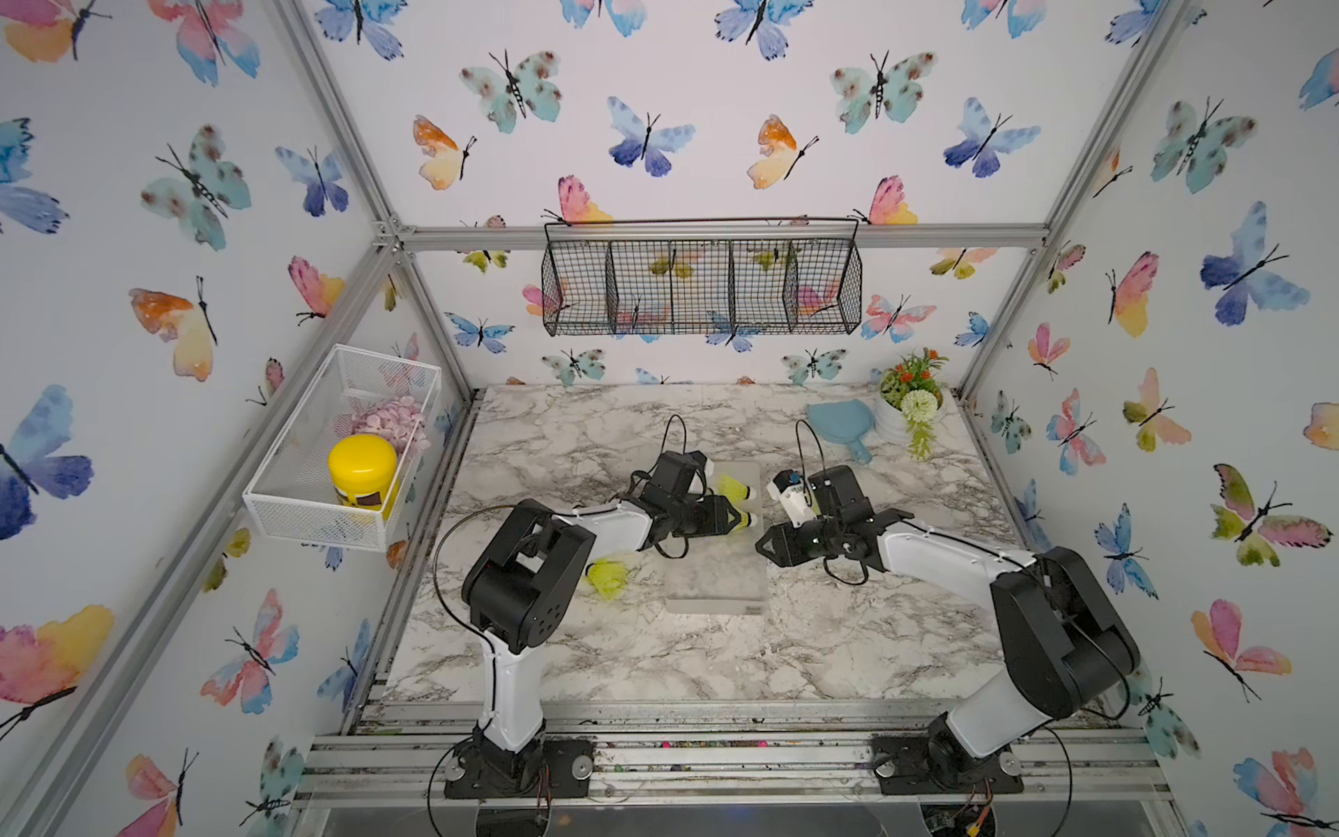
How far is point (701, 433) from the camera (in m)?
1.17
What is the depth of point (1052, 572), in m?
0.51
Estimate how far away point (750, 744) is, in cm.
78.1
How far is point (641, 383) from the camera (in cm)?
125.7
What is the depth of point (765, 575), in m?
0.94
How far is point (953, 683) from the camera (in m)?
0.83
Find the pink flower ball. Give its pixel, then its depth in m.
(401, 420), 0.705 m
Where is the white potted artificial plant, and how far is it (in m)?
(911, 393), 1.021 m
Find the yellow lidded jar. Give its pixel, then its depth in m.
(363, 468), 0.641 m
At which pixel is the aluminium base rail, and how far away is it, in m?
(739, 751), 0.779 m
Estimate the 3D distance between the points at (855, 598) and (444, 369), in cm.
97.9
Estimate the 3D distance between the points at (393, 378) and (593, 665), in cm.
65.0
